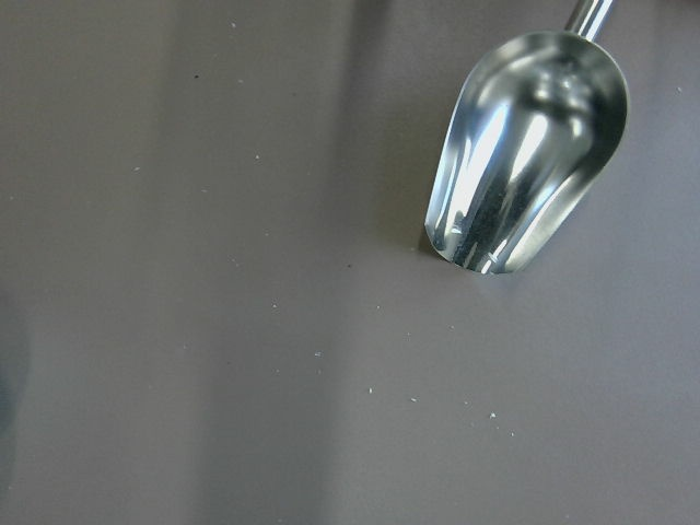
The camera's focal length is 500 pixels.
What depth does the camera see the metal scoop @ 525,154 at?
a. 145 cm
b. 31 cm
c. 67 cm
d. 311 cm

b. 31 cm

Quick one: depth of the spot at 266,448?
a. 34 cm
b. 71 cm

a. 34 cm

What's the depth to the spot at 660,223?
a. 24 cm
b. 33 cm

b. 33 cm

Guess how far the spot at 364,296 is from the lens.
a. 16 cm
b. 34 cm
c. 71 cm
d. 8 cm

b. 34 cm

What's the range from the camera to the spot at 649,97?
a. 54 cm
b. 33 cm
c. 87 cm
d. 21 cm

b. 33 cm

